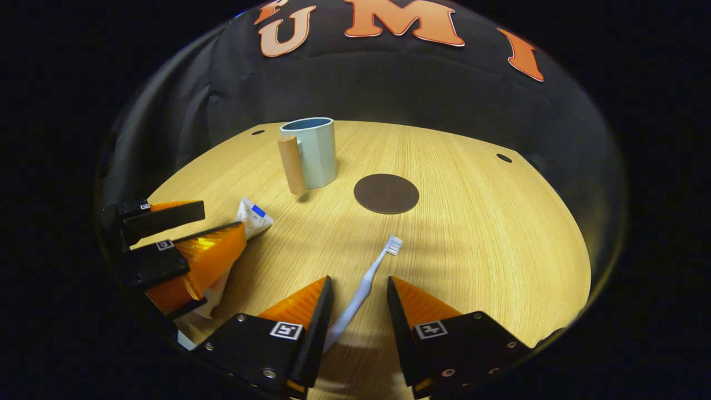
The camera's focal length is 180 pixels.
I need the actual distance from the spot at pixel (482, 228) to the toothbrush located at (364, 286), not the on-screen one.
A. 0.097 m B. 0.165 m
B.

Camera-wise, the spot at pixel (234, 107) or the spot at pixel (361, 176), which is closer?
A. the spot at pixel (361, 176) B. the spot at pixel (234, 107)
A.

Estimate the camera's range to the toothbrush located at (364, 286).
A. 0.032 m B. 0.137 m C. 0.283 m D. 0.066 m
B.

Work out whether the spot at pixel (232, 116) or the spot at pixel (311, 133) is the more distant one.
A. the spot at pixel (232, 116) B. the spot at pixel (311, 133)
A.

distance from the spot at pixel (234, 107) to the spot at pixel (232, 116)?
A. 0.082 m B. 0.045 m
B.

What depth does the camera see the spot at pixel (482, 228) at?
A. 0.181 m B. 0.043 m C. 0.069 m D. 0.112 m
A.

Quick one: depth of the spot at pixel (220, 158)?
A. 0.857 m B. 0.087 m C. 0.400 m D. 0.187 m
C.

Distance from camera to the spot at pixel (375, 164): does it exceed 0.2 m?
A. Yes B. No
A.

